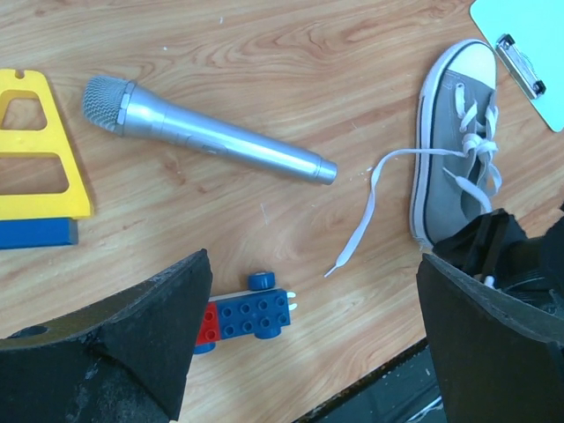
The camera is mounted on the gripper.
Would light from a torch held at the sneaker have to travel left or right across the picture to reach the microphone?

left

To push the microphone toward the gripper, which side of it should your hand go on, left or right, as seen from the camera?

left

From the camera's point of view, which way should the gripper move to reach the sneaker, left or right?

right

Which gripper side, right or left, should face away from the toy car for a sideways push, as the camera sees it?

right

